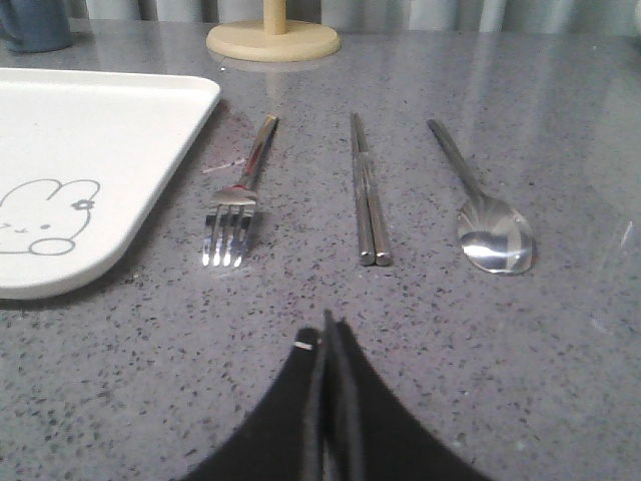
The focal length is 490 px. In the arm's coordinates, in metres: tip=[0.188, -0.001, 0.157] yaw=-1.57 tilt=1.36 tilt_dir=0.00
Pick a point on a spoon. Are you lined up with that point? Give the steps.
Spoon: at (481, 205)
Spot straight below the gripper: below the picture
Gap right in the picture ≈ 0.086 m
Gap up in the picture ≈ 0.159 m
Picture right, in the arm's axes = (cos(yaw), sin(yaw)) = (cos(-1.57), sin(-1.57)) = (0.001, -1.000)
Picture up, in the arm's axes = (-sin(yaw), cos(yaw)) = (1.000, 0.001)
Move = gap right × picture right + gap up × picture up = 0.086 × (0.001, -1.000) + 0.159 × (1.000, 0.001) = (0.159, -0.086) m
Goal = tip + move = (0.188, -0.001) + (0.159, -0.086) = (0.347, -0.087) m
Distance to move = √(0.159² + (-0.086)²) = 0.181 m
Lined up (within 0.02 m)? 0.181 ≥ 0.02, so no
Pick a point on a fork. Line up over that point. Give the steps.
Fork: at (238, 195)
Spot straight below the gripper: below the picture
Gap right in the picture ≈ -0.044 m
Gap up in the picture ≈ 0.141 m
Picture right, in the arm's axes = (cos(yaw), sin(yaw)) = (cos(-1.57), sin(-1.57)) = (0.001, -1.000)
Picture up, in the arm's axes = (-sin(yaw), cos(yaw)) = (1.000, 0.001)
Move = gap right × picture right + gap up × picture up = -0.044 × (0.001, -1.000) + 0.141 × (1.000, 0.001) = (0.141, 0.044) m
Goal = tip + move = (0.188, -0.001) + (0.141, 0.044) = (0.329, 0.043) m
Distance to move = √(0.141² + 0.044²) = 0.148 m
Lined up to begin with (within 0.02 m)? 0.148 ≥ 0.02, so no
